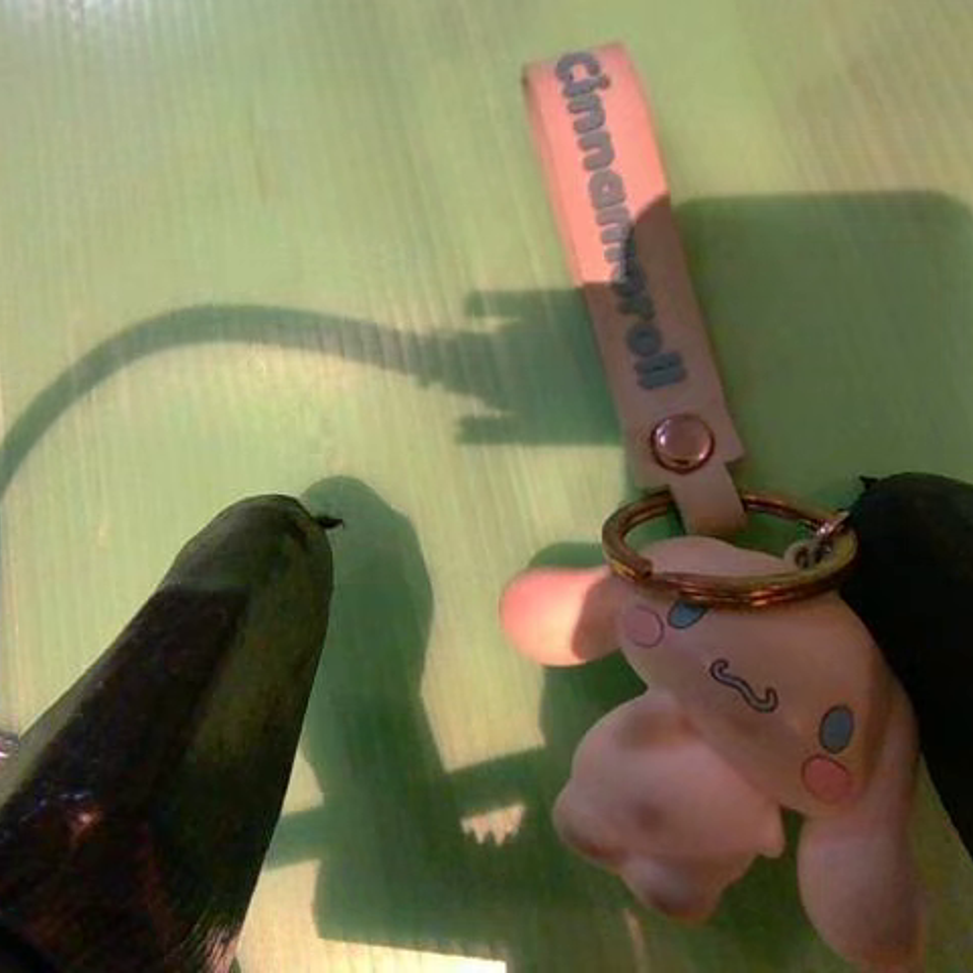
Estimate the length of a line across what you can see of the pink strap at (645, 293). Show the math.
Physical span ≈ 1.3 cm
Edges: (591, 309), (687, 282)
Span in the image = √((687 − 591)² + (309 − 282)²) = 100 px
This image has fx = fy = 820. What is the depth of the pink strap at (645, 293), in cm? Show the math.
Depth = focal length × physical span ÷ span in the image = 820 × 1.3 ÷ 100 = 10.7 cm
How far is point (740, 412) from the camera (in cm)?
11.4
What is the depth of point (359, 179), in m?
0.131
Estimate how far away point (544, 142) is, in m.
0.114
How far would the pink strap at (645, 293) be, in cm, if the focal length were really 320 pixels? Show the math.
Depth = focal length × physical span ÷ span in the image = 320 × 1.3 ÷ 100 = 4.2 cm
